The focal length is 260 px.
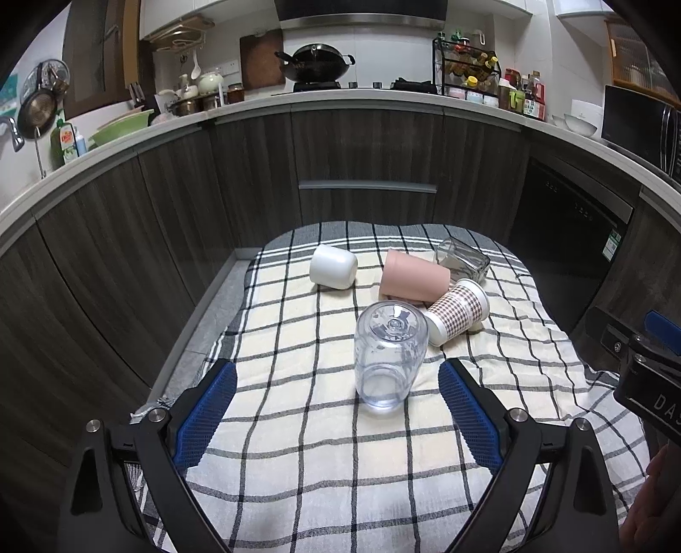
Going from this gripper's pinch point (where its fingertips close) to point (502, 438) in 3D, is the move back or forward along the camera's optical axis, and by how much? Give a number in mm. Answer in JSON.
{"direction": "back", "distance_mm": 72}

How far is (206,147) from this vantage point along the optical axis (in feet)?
2.97

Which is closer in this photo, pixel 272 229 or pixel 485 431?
pixel 485 431

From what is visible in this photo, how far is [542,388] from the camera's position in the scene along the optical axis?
26.8cm

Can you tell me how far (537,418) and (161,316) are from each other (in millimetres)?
1018

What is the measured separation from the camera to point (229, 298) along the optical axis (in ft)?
3.73

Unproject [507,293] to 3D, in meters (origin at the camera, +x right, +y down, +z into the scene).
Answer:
(0.318, 0.009, 0.419)

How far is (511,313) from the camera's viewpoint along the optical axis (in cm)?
38.2

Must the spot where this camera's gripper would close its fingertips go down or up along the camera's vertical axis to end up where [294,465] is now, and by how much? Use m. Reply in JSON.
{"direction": "down", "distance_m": 0.153}

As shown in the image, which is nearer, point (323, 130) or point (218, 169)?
point (323, 130)

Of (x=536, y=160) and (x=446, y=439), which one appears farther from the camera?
(x=536, y=160)

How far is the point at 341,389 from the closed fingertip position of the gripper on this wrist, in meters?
0.20

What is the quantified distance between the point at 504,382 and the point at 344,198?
0.96 meters

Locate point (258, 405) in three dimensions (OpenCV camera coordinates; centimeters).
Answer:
(-9.7, 14.2, 28.7)

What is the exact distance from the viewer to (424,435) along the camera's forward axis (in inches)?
9.90

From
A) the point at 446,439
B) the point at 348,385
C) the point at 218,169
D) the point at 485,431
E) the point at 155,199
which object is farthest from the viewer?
the point at 218,169

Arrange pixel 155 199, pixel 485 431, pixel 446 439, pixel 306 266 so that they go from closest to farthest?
pixel 485 431 < pixel 446 439 < pixel 306 266 < pixel 155 199

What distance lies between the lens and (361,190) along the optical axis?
1043 millimetres

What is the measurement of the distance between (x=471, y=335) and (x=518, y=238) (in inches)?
35.58

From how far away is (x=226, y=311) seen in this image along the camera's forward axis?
1080mm

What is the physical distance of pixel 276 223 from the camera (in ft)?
3.90

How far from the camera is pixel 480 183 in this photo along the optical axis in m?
0.94

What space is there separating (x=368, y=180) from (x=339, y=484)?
1.04 m

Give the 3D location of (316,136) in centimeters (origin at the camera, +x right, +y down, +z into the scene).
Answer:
(-8.6, -60.1, 90.4)

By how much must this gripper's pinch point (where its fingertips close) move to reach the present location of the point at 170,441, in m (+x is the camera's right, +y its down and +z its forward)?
(-0.050, 0.011, -0.074)

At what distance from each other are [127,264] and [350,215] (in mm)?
902

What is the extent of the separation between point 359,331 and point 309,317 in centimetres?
18.2
